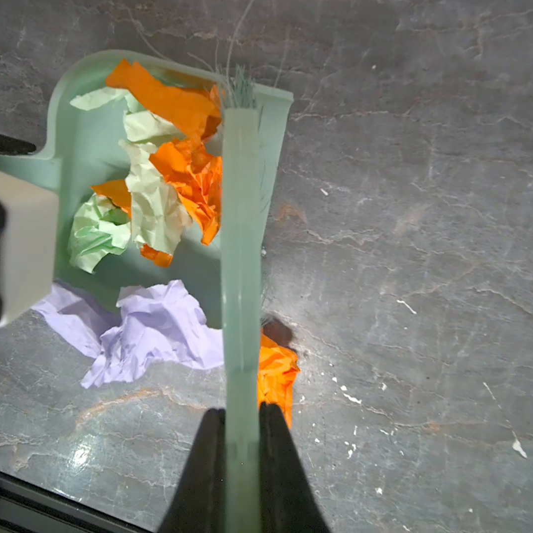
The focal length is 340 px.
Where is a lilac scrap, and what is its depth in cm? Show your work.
Pixel: (155, 334)
Opposite edges: (61, 337), (205, 316)
Apparent size = sqrt((205 - 61)**2 + (337 - 316)**2) = 146 px
Real size ~ 8.3 cm
Depth = focal length * real size / apparent size = 340 * 8.3 / 146 = 19.3 cm
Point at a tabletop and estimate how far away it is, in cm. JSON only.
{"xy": [498, 194], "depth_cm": 20.5}
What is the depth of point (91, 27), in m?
0.199
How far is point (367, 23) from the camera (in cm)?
19.0
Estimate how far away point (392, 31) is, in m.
0.190
